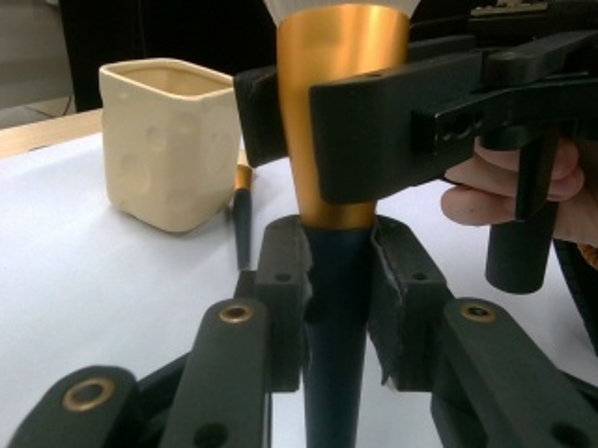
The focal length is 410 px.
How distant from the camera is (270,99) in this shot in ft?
0.331

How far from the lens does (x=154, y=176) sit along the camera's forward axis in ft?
0.915

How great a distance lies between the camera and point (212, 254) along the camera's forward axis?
29.9cm

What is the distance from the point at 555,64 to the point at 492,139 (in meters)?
0.023

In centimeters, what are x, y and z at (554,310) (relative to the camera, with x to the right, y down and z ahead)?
(20.5, 7.0, 32.6)

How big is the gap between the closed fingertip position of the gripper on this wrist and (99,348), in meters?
0.163

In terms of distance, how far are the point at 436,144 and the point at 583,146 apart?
5.12 inches

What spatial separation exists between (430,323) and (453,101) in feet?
0.147

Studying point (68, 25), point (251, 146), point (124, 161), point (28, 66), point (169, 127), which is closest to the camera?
point (251, 146)

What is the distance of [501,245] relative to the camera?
6.76 inches

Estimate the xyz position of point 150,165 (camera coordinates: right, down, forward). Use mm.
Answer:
(-101, -40, 275)

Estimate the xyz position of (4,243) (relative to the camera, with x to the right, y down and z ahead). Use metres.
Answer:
(-0.195, 0.013, 0.264)

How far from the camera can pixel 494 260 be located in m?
0.177

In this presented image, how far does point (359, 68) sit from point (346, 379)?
2.56 inches

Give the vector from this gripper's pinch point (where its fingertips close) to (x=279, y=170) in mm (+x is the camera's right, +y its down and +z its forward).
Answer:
(-30, -66, 331)

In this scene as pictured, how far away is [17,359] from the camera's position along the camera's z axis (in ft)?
0.653

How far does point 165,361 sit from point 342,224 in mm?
170

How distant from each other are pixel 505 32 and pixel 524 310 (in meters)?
0.248

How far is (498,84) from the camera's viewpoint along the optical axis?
0.087 m

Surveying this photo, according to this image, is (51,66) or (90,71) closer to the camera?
(90,71)

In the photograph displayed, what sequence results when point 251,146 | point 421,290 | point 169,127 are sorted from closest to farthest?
point 421,290, point 251,146, point 169,127

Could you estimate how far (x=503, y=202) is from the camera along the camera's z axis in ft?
0.510

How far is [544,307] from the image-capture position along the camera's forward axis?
0.329 meters

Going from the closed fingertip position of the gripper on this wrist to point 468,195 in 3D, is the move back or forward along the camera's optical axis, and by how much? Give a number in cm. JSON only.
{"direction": "forward", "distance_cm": 4.5}

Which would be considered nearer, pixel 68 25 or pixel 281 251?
pixel 281 251

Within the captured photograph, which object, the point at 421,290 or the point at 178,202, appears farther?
the point at 178,202

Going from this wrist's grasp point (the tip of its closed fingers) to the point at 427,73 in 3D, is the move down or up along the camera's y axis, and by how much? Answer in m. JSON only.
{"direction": "up", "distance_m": 0.036}
